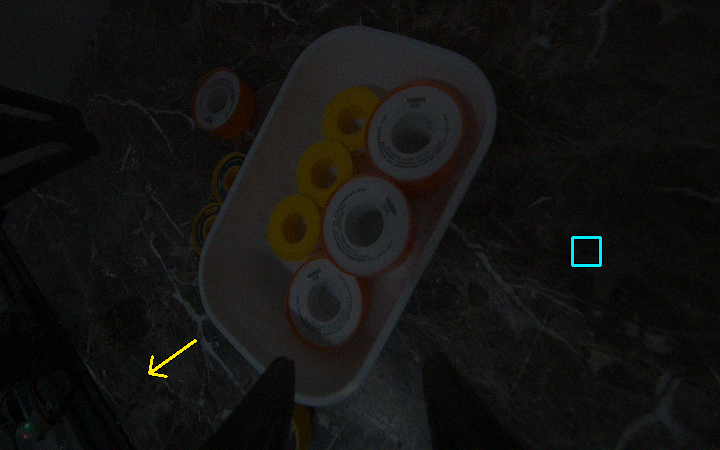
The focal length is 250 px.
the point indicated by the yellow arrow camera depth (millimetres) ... 299
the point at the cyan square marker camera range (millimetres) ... 185
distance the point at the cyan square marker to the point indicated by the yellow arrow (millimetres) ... 457
